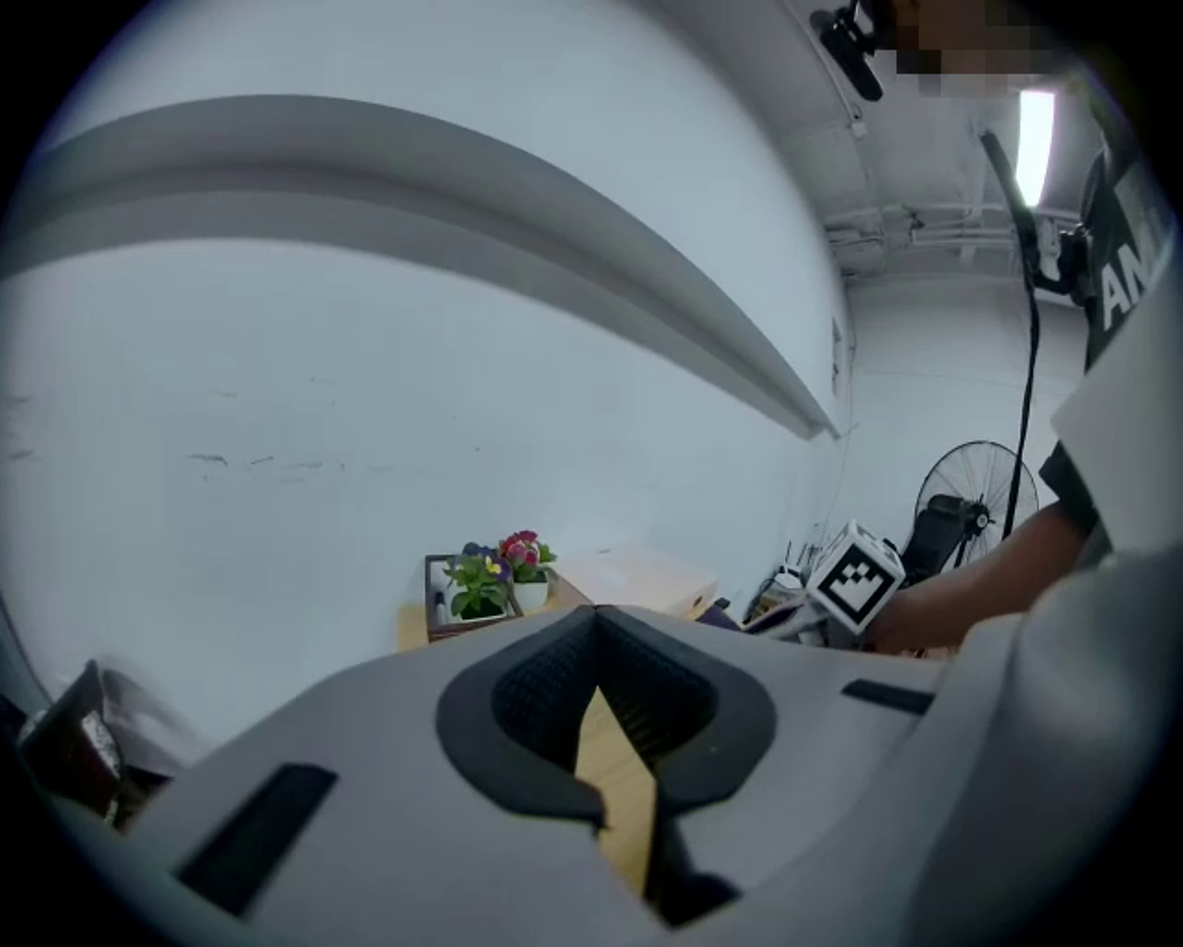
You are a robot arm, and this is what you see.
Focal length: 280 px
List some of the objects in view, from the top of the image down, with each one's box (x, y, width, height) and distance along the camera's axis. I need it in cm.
- potted flower plant: [499, 531, 57, 81]; 46.2 cm
- potted flower plant: [445, 542, 67, 79]; 35.6 cm
- wooden tray: [423, 555, 98, 89]; 28.3 cm
- white flower pot: [514, 581, 35, 31]; 47.8 cm

